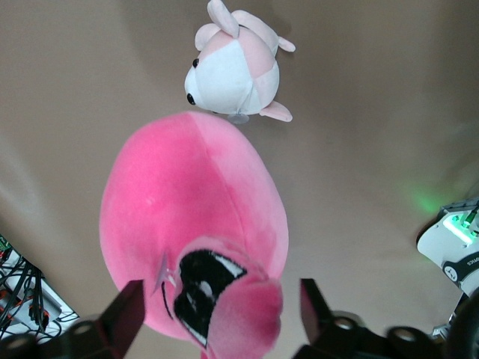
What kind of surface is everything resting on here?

Everything is on a plain, smooth beige-brown surface.

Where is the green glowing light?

On the white device at the right

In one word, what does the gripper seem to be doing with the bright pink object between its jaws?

Grasping

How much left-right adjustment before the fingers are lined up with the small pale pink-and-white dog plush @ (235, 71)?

0.6 centimeters right.

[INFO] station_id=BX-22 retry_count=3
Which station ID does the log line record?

The log line records the station ID as BX-22.

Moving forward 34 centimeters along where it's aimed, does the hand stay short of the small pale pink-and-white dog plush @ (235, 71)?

No.

